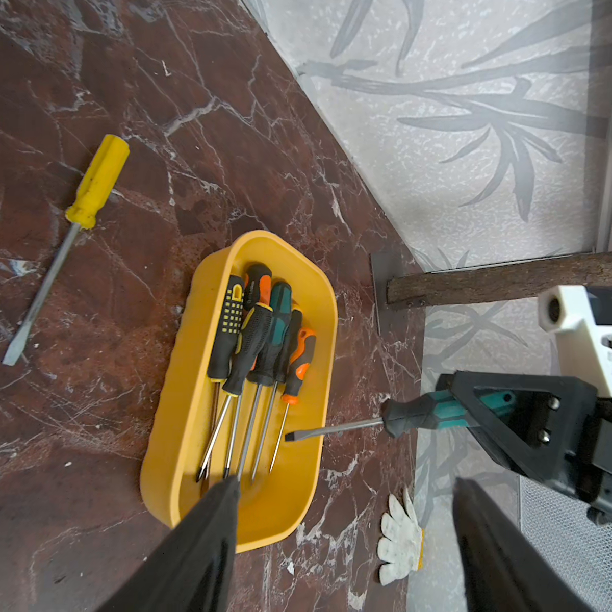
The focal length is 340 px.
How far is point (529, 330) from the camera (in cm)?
81.1
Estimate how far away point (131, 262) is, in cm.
27.2
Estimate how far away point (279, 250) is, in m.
0.338
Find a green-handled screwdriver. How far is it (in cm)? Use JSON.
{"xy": [435, 411], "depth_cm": 24.7}
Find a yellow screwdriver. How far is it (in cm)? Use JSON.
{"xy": [105, 167], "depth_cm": 24.4}
